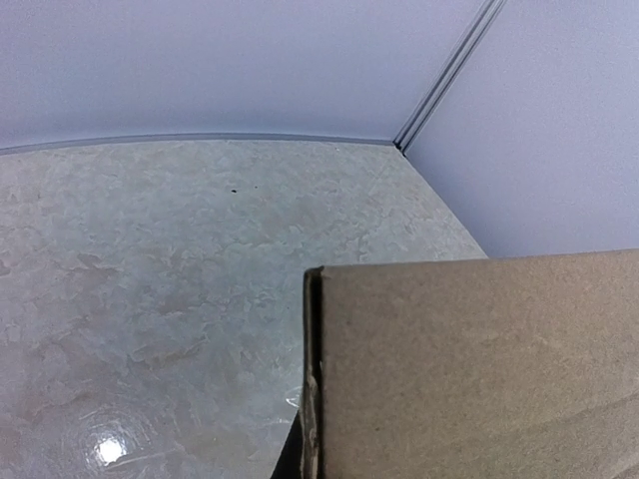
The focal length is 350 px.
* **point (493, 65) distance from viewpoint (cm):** 64.3
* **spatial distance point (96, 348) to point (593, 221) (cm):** 77.7
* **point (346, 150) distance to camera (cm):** 68.8
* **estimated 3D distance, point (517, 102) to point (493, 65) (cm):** 10.2
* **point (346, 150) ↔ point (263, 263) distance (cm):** 36.5
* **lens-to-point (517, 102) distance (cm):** 62.0
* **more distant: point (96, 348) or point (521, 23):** point (521, 23)
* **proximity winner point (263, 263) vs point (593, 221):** point (263, 263)
